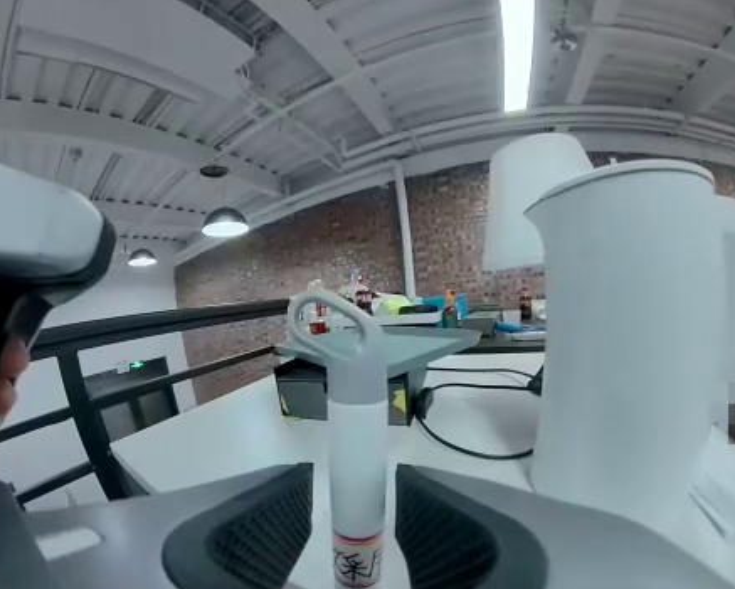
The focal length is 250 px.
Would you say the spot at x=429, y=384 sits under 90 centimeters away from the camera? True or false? True.
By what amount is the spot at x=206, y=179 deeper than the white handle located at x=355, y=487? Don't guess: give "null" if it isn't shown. 301 centimeters.
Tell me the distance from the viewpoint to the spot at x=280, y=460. 23 centimeters.
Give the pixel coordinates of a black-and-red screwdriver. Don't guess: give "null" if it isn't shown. null
